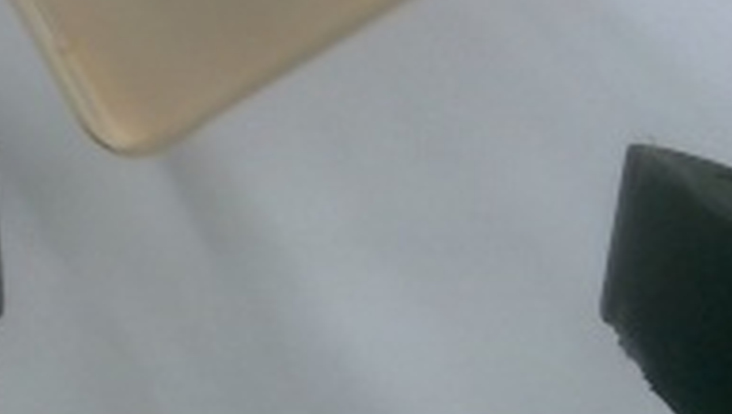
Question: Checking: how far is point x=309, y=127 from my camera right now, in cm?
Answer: around 25.0 cm

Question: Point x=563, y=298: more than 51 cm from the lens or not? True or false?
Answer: false

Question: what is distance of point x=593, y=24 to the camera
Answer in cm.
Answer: around 30.6 cm

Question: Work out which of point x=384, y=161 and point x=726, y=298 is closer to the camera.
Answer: point x=726, y=298

